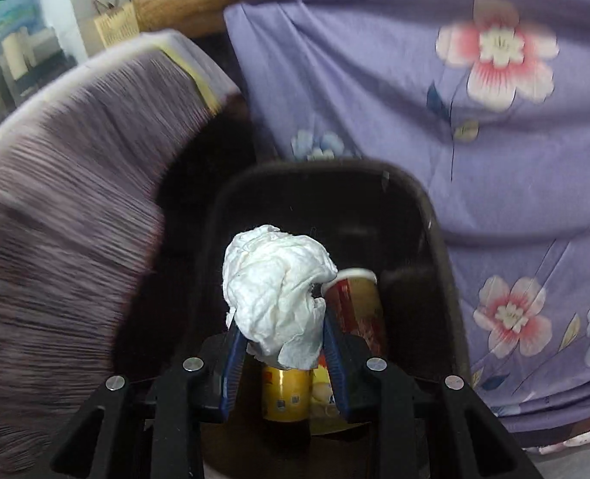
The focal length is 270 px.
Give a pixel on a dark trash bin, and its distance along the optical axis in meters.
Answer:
(435, 236), 0.197 meters

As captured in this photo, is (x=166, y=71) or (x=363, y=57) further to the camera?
(x=363, y=57)

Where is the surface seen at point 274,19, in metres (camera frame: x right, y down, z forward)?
(-0.029, -0.372, 0.331)

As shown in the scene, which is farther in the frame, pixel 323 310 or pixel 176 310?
pixel 176 310

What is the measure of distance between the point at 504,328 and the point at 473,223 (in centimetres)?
19.1

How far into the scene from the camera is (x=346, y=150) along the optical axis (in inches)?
16.63

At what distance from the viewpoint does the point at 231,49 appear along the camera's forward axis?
407 millimetres

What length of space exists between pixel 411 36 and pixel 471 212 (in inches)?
10.05

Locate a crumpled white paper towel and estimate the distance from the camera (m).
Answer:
(275, 288), 0.109 m

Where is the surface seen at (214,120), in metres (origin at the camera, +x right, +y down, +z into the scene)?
(-0.069, -0.104, 0.206)

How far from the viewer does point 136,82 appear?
11.8 centimetres

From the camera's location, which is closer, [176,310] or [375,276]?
[176,310]

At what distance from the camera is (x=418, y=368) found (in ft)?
0.651

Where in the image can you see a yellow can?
(286,391)

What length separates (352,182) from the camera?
28.4cm

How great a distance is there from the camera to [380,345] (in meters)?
0.286

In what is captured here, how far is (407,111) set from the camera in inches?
12.29

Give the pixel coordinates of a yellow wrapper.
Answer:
(321, 396)

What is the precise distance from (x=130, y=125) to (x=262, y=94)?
1.244 feet

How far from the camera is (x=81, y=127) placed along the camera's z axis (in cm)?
8.5

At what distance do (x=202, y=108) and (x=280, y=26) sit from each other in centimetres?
29.9
